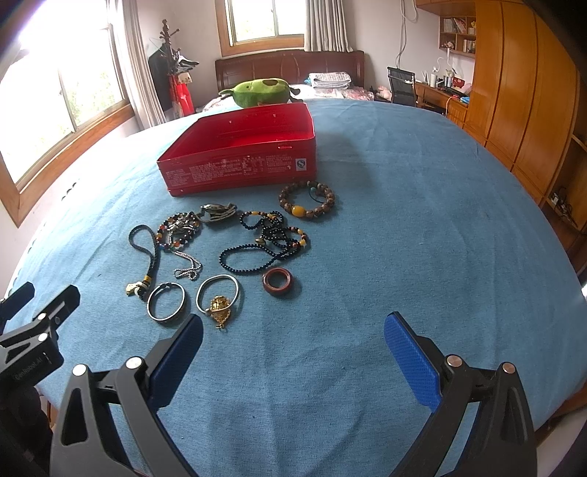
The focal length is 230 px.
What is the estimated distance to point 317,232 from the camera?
259mm

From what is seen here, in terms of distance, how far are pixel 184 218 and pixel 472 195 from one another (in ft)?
1.53

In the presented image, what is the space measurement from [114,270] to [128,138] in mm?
853

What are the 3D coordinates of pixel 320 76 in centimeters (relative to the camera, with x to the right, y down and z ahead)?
(29.4, -185.9, 188.1)

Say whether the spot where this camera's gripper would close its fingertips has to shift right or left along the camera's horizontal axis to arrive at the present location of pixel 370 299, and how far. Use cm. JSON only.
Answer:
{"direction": "right", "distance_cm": 7.3}

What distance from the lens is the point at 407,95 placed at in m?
1.68

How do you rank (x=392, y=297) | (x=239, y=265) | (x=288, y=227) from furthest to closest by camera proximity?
(x=288, y=227) > (x=239, y=265) > (x=392, y=297)

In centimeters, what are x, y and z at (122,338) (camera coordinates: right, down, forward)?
(-18.7, 9.8, 18.1)

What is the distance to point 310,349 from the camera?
176 millimetres

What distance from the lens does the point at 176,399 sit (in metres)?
0.15

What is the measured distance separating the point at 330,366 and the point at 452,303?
14.1 cm

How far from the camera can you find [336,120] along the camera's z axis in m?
0.50

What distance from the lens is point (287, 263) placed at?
0.23 meters

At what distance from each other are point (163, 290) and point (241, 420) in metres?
0.16

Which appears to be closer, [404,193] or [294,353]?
[294,353]

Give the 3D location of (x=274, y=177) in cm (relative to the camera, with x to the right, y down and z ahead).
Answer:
(-2.7, -10.5, 31.7)

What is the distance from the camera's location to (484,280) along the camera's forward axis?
196 millimetres

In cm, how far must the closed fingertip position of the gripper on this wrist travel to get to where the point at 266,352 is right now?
7.4

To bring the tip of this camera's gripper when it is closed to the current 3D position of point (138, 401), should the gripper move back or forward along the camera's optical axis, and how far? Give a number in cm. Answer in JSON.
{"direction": "back", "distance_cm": 8.6}

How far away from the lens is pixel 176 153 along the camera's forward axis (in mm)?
345

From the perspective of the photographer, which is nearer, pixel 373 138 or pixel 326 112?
pixel 373 138

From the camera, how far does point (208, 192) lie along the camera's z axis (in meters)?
0.33

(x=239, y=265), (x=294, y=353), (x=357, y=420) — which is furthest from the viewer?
(x=239, y=265)

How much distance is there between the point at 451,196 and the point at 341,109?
0.45 meters

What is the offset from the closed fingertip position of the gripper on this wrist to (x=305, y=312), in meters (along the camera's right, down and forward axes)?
(0.010, 0.020, 0.069)

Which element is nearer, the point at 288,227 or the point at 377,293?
the point at 377,293

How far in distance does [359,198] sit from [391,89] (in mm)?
2476
